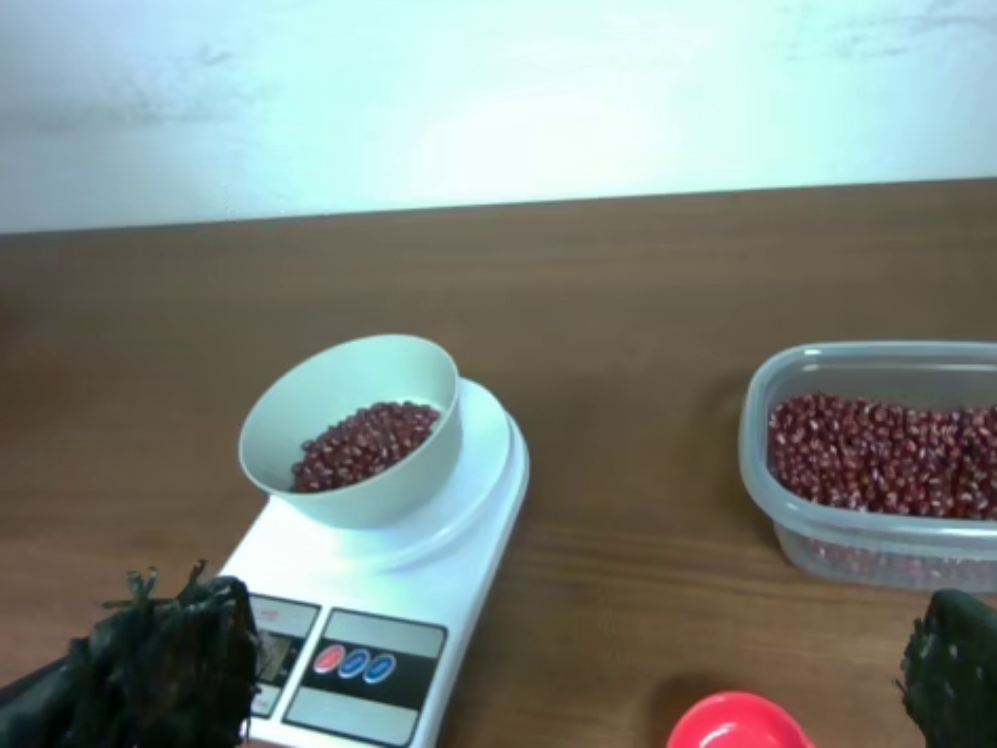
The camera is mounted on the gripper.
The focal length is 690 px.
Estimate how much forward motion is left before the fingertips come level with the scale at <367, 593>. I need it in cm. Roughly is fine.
Roughly 20 cm
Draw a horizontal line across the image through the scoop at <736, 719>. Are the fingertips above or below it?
Above
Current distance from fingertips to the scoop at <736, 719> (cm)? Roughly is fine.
Roughly 22 cm
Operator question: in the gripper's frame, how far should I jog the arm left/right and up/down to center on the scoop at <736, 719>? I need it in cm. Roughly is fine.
6 cm right, 17 cm down
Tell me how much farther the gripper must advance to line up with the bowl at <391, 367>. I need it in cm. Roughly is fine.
Roughly 31 cm
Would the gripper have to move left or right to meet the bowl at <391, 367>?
Left
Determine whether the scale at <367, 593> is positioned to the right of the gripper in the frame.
No
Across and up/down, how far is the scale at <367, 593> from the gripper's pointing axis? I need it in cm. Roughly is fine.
12 cm left, 18 cm down
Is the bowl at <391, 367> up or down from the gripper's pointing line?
Down
